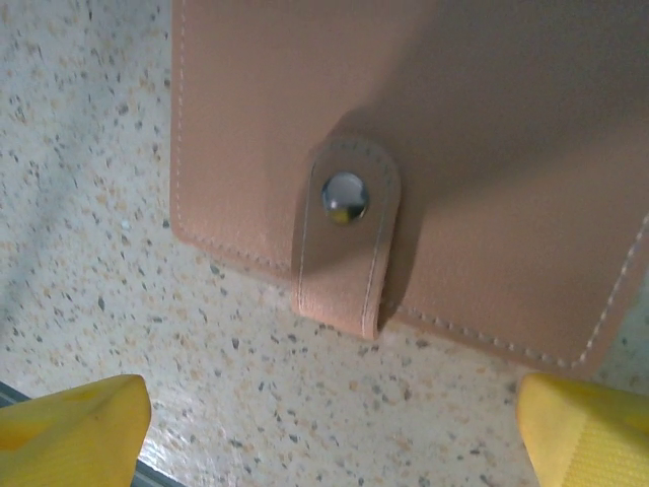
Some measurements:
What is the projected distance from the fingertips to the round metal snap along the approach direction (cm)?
0.6 centimeters or so.
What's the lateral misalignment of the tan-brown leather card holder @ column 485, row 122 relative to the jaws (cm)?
About 2.7 centimeters right.
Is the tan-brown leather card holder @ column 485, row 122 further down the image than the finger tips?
No.
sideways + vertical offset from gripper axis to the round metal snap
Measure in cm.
0.3 centimeters right and 4.6 centimeters up should do it.
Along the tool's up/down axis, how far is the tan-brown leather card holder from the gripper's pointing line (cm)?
Roughly 6.1 centimeters up.
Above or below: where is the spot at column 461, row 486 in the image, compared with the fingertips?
The spot at column 461, row 486 appears below the fingertips in the image.
